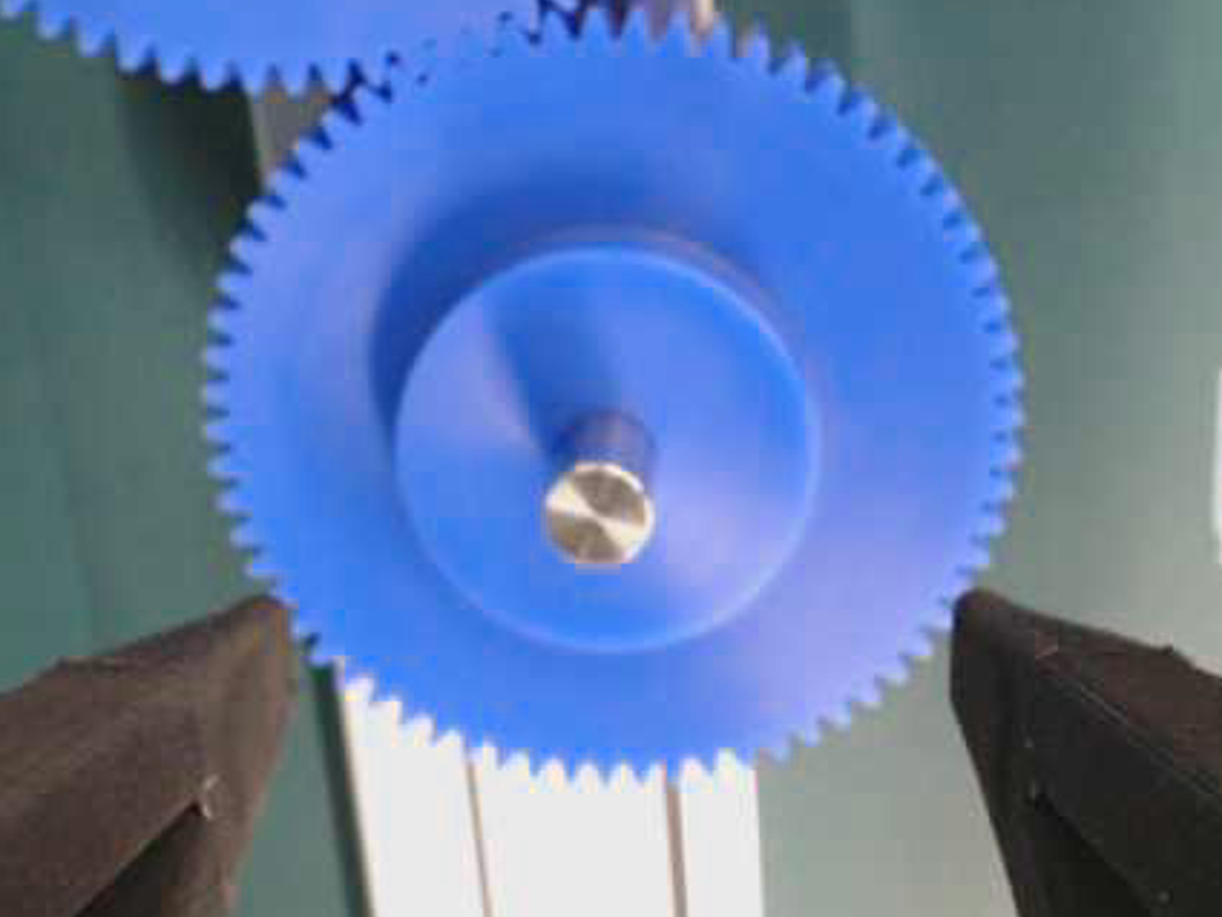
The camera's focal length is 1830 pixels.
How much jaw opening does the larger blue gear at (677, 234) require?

9.2 centimetres

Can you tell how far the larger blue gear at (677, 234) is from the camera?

19.7 centimetres

